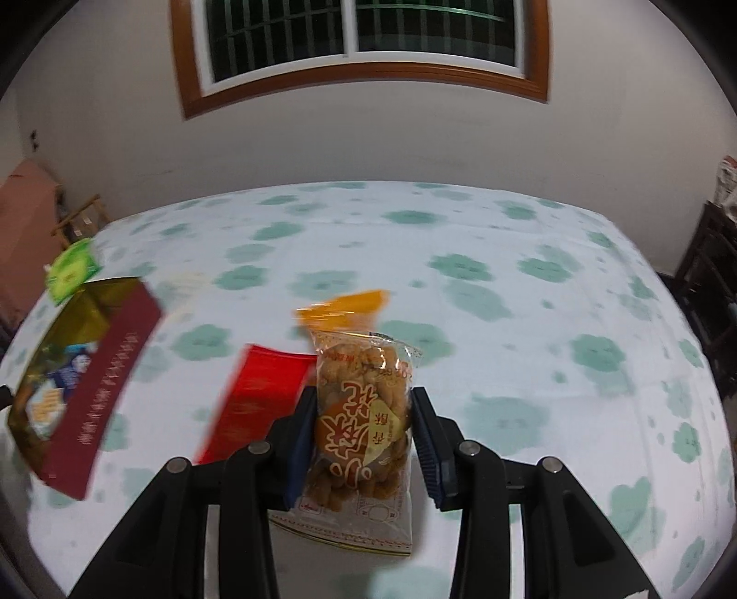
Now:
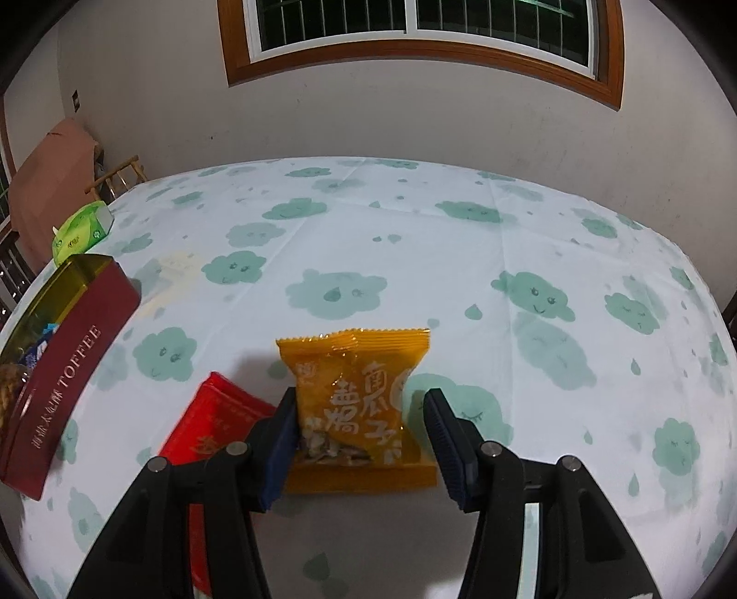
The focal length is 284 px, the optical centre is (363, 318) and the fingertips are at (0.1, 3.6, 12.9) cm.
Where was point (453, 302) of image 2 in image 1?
[402, 279]
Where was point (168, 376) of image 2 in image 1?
[209, 357]
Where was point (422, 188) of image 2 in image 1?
[372, 204]
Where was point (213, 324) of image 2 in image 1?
[238, 316]
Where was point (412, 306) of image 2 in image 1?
[376, 285]
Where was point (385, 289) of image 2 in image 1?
[357, 277]
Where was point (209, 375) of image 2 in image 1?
[247, 346]
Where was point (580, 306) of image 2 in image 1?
[497, 270]
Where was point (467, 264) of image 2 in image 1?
[409, 254]
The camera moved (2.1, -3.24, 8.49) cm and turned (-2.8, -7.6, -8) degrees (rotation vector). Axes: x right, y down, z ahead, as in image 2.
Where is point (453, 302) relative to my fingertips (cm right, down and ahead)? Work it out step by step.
Match in image 1: (402, 279)
Lens distortion: small
With the camera's turn undone = (402, 279) rotated by (2.8, 7.6, 8) degrees = (448, 272)
Parallax in y = 272 - 302 = -30 px
Pixels from centre = 272 - 318 = -46 px
Depth = (focal length × move down - pixels from centre × move ahead) / parallax = (284 × (-3.24) - (-46) × 8.49) / (-30) = (-920.16 - (-390.54)) / (-30) = -529.62 / (-30) = 17.7 cm
Right of the camera ≈ 5.8 cm
Down from the camera ≈ -1.1 cm
Offset = (right, down, depth) - fingertips = (5.8, -1.1, 17.7) - (0.1, 3.6, 12.9) = (5.7, -4.7, 4.8) cm
Between the fingers? no
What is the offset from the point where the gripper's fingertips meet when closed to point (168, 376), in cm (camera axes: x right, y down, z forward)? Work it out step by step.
Match in image 1: (209, 357)
Lens distortion: too large to triangulate
Estimated depth ≈ 14.9 cm
Right of the camera ≈ -12.6 cm
Down from the camera ≈ 3.7 cm
Offset = (right, down, depth) - fingertips = (-12.6, 3.7, 14.9) - (0.1, 3.6, 12.9) = (-12.7, 0.1, 2.0) cm
Between the fingers? no
